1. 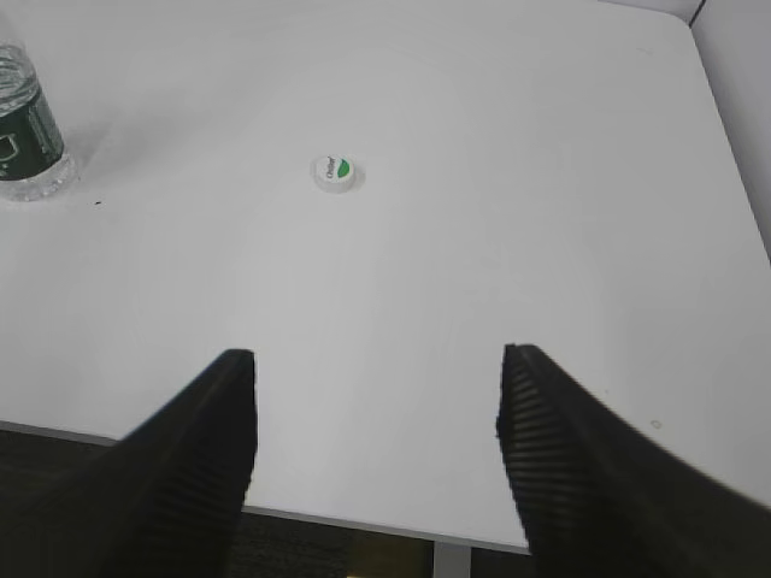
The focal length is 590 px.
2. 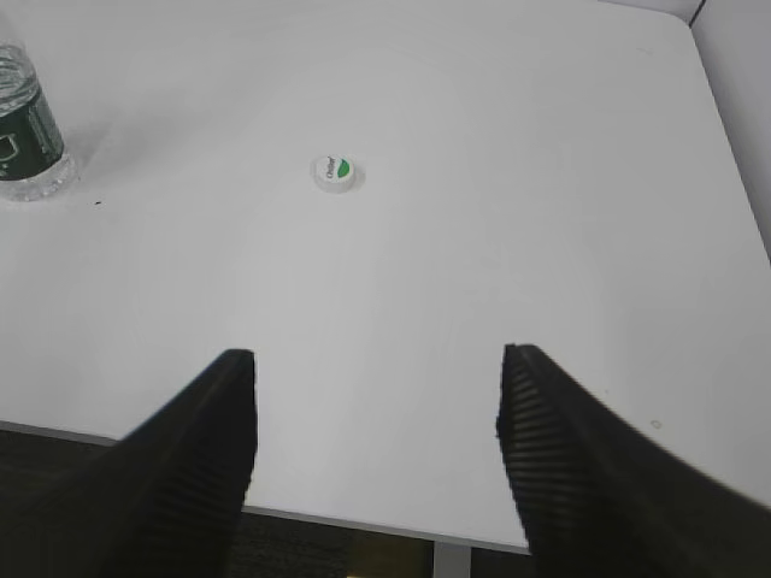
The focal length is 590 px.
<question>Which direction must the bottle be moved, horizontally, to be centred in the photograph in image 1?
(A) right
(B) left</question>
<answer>A</answer>
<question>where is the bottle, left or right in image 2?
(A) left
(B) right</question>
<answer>A</answer>
